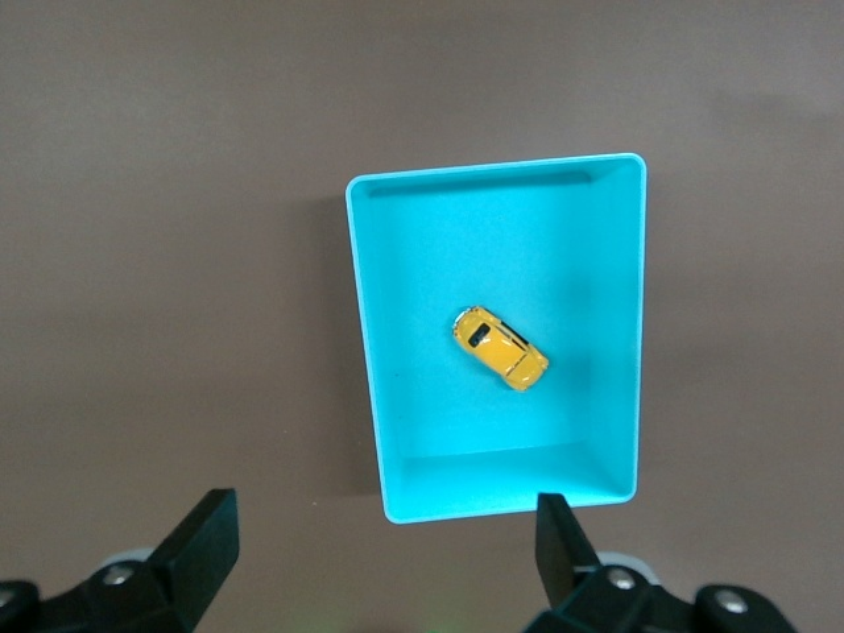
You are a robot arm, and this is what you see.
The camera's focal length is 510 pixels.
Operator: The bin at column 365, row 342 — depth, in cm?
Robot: Roughly 43.4cm
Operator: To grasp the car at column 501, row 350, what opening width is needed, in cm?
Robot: Roughly 4.2cm
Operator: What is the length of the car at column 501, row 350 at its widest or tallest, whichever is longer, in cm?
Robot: Roughly 10.6cm
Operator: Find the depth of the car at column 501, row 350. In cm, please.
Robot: Roughly 50.9cm
